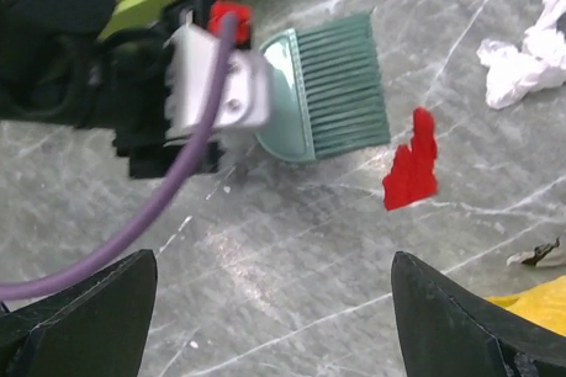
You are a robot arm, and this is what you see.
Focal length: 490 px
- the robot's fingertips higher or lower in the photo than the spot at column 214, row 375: Higher
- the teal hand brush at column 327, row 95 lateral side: Right
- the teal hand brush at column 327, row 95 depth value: 16.5 inches
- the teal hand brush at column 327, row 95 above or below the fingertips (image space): Above
